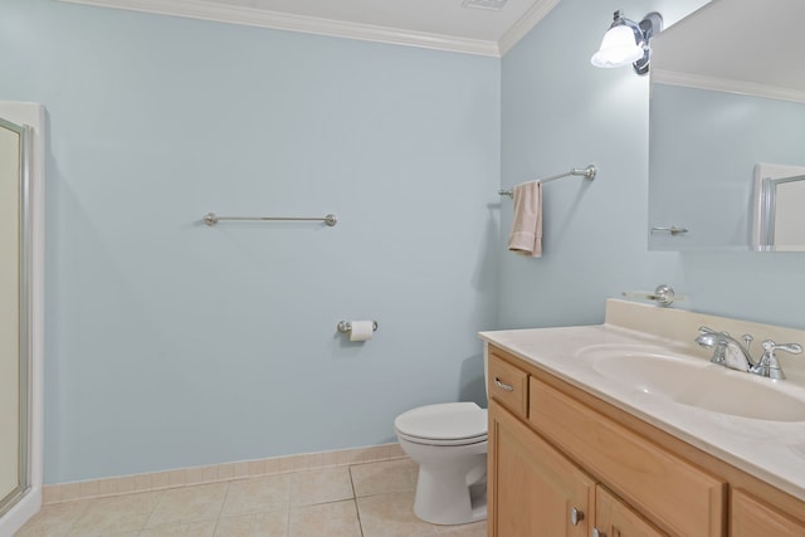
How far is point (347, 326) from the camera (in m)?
2.119
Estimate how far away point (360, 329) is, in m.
2.080
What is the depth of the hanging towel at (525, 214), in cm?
183.1
